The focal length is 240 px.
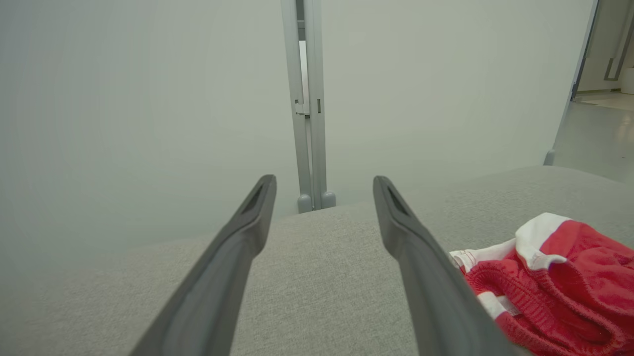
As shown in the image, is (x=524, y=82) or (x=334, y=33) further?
(x=524, y=82)

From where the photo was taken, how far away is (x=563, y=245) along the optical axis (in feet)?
0.741

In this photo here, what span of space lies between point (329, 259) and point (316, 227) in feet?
0.230

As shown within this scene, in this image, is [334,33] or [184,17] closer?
[184,17]

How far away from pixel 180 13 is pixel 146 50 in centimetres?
10.1

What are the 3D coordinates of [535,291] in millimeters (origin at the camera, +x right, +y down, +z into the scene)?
(177, 100, 188)

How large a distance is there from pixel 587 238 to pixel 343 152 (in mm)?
488

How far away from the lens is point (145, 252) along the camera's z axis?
0.314 m

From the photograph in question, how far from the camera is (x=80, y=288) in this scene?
0.254 metres

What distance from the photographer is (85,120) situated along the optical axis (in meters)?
0.481

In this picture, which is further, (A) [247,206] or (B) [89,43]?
(B) [89,43]

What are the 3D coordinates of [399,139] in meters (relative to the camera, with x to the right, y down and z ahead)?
(0.234, -0.087, 0.690)

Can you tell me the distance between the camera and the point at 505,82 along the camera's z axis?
0.722 metres

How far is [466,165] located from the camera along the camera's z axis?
0.796m

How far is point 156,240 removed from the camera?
0.610 metres

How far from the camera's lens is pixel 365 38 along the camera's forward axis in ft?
1.860

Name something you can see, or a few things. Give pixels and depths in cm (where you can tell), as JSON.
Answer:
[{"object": "garment", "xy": [554, 277], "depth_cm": 18.8}, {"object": "vertical grey frame post", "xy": [309, 104], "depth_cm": 59.3}, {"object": "open doorway", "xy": [602, 94]}]

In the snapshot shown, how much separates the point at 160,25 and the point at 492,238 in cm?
65.6
